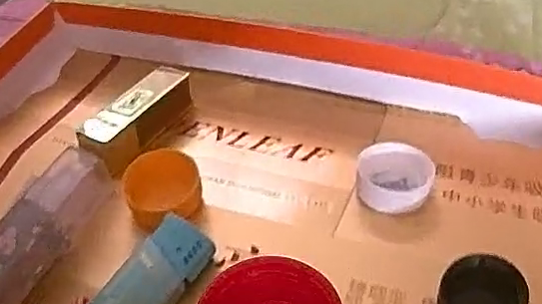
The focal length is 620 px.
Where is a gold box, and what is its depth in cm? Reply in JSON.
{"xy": [137, 112], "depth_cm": 25.8}
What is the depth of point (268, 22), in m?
0.349
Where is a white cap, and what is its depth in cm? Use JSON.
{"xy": [393, 176], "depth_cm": 23.4}
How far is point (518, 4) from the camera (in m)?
0.351
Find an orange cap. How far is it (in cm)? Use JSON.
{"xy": [164, 186], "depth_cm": 23.3}
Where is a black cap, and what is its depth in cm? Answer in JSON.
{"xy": [483, 298], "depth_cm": 18.9}
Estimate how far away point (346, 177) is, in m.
0.249
